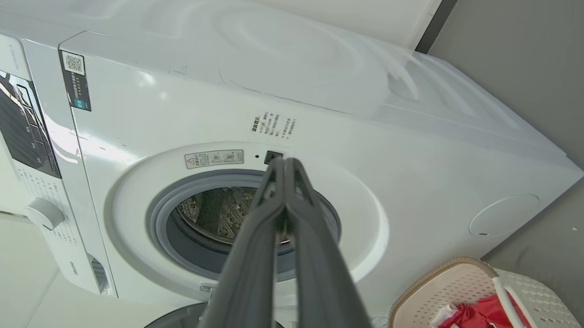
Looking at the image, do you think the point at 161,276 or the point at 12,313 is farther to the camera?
the point at 12,313

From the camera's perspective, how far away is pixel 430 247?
487 mm

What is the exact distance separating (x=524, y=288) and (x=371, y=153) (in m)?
0.31

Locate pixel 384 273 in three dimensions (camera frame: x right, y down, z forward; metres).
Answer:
(0.181, 0.215, 0.542)

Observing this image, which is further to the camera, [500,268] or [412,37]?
[412,37]

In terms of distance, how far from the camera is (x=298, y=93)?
0.995ft

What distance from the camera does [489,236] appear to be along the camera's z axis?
47.7 centimetres

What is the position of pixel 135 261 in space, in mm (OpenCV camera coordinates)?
(-311, 194, 520)

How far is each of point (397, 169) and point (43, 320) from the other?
1315mm

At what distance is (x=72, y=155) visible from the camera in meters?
0.33

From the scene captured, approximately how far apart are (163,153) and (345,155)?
0.23m

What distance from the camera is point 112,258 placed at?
488 mm

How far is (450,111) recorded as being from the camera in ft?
1.35

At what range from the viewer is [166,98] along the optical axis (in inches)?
10.84

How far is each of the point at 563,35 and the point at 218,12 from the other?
24.94 inches

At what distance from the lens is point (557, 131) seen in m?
0.46

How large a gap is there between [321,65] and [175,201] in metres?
0.31

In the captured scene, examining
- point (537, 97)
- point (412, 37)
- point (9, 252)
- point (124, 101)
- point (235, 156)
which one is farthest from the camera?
point (9, 252)

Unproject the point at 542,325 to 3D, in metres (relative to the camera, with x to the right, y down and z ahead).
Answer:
(0.319, 0.206, 0.341)

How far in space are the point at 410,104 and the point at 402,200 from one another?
0.464 ft

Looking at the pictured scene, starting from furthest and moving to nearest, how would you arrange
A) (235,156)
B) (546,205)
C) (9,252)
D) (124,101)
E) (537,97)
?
(9,252) > (537,97) > (546,205) > (235,156) > (124,101)

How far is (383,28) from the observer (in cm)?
80.6

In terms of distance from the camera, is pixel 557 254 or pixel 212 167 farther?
pixel 557 254
